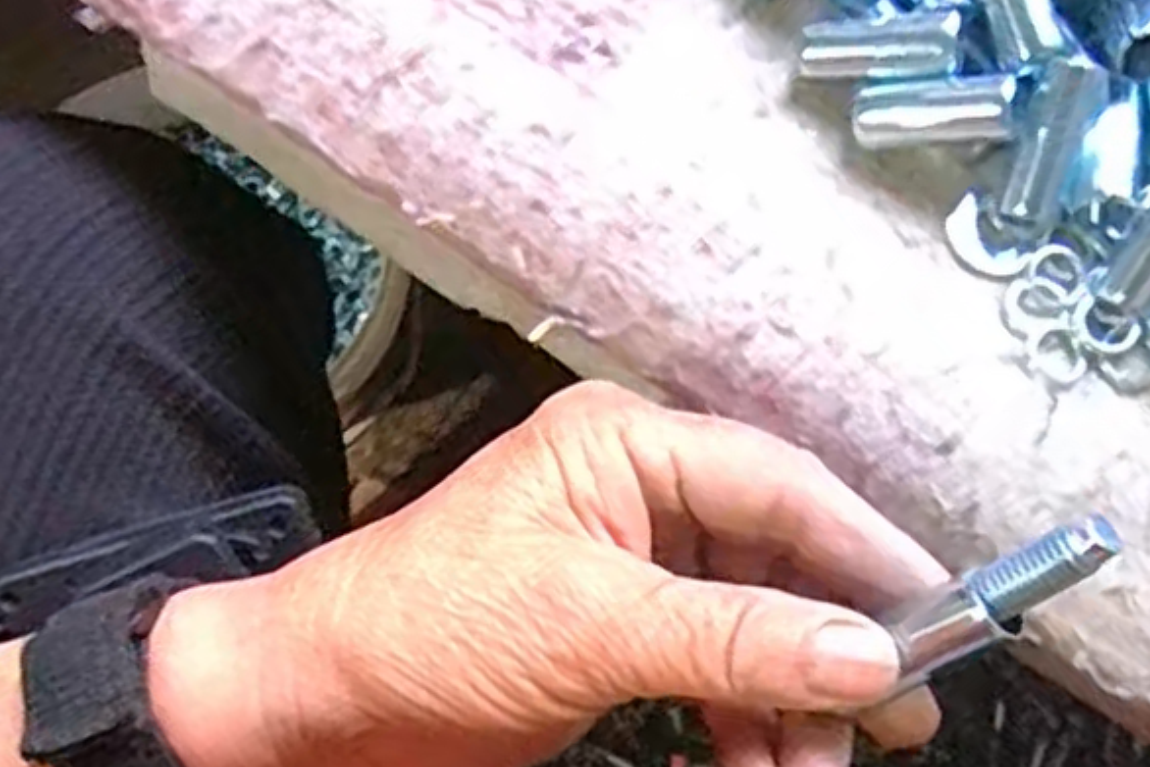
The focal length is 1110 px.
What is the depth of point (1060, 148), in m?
0.231
